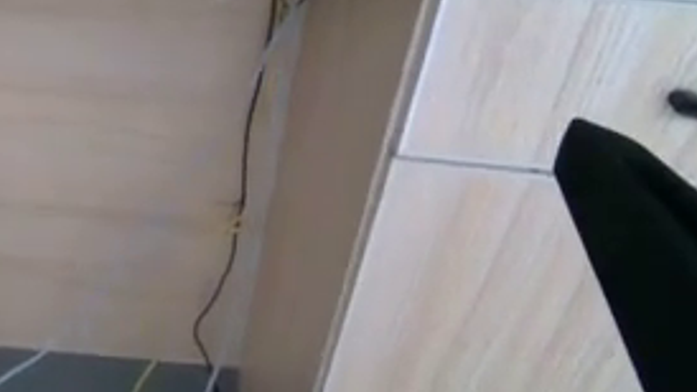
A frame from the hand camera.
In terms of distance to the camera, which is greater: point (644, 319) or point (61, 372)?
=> point (61, 372)
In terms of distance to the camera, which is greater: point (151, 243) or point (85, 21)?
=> point (151, 243)
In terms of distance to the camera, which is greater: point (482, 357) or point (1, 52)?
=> point (1, 52)
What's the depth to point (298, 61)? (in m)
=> 1.031 metres
